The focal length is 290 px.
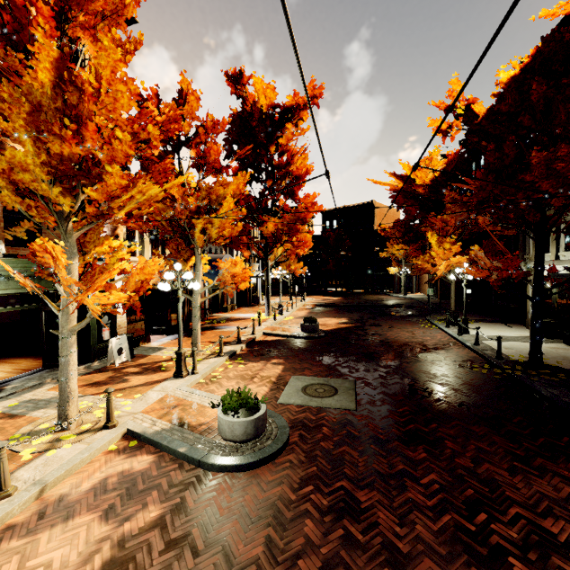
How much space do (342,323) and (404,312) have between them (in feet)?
24.2

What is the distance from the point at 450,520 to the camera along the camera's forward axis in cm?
410

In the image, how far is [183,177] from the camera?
722 centimetres

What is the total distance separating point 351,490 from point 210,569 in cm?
230

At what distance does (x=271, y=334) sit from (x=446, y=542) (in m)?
12.4

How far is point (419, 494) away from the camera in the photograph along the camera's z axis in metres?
4.56

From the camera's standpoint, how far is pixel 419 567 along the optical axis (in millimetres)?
3453

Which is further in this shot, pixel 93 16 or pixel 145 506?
pixel 93 16

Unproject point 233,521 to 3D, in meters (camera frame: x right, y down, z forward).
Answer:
(-0.74, 3.37, 4.10)

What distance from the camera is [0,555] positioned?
12.0 feet

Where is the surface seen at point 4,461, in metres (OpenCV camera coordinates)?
(-4.33, 2.73, 4.44)

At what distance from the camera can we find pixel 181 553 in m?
3.66

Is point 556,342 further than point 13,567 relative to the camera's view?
Yes

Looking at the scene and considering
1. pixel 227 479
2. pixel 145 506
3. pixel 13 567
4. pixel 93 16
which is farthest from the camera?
pixel 93 16

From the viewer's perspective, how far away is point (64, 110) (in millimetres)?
5061

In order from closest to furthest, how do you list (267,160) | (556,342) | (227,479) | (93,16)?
1. (227,479)
2. (93,16)
3. (556,342)
4. (267,160)

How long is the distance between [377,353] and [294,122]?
672 inches

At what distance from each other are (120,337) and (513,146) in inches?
585

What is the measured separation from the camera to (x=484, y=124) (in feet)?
30.2

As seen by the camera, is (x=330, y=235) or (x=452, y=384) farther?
(x=330, y=235)

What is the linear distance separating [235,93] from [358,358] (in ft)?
56.0

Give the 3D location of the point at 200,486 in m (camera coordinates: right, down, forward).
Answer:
(-1.41, 3.35, 4.78)

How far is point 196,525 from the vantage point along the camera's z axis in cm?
405
